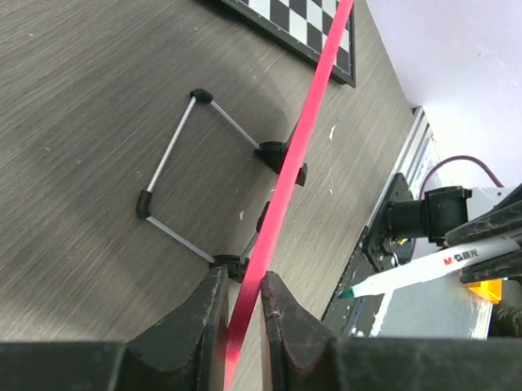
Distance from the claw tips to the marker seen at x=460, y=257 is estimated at 3.6 in.
